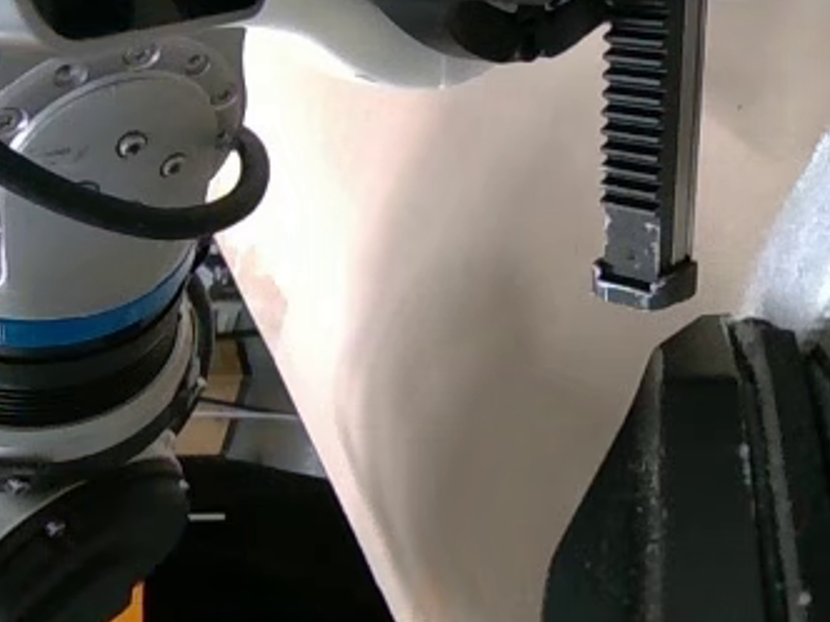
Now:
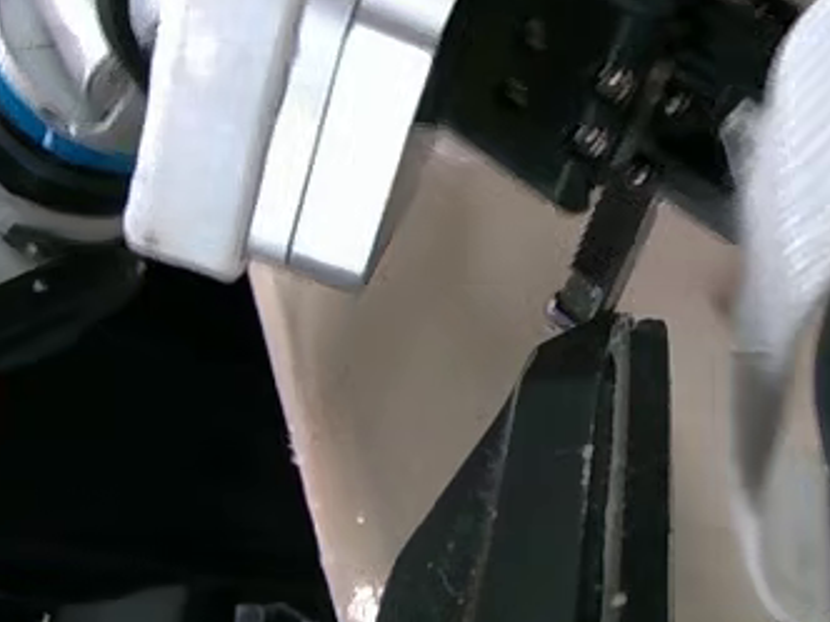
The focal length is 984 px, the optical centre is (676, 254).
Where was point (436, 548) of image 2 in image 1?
on the gripper
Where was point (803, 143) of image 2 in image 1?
moved
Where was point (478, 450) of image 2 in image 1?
on the gripper
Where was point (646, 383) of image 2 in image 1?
on the gripper
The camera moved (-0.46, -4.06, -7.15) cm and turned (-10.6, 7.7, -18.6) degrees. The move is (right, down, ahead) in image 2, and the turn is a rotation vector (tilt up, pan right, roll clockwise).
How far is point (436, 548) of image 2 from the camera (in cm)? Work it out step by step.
In image 1: it moves with the camera, so can't triangulate
Depth ≈ 6.6 cm
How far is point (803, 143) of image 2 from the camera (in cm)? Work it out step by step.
In image 1: it moved, so can't triangulate
Depth ≈ 8.5 cm
